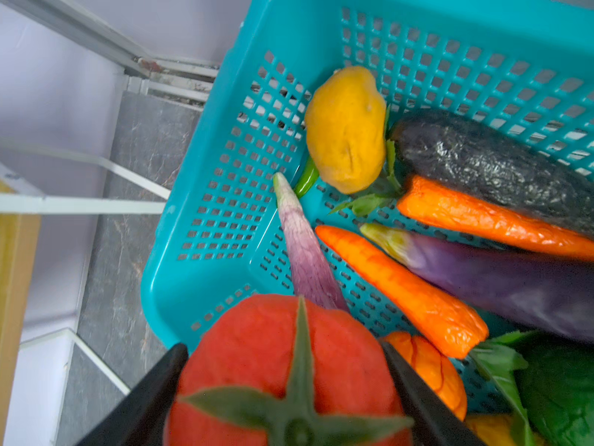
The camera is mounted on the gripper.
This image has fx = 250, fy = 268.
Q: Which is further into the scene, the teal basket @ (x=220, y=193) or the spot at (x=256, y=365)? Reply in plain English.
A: The teal basket @ (x=220, y=193), it's more distant.
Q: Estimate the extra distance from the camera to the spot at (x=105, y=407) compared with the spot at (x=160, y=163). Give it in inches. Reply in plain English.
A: Around 2.4 inches deeper.
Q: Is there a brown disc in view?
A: No.
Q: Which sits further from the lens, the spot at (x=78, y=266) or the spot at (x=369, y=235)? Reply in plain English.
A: My answer is the spot at (x=78, y=266).
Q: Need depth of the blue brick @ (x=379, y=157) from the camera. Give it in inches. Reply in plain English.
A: I don't see any blue brick in this image.
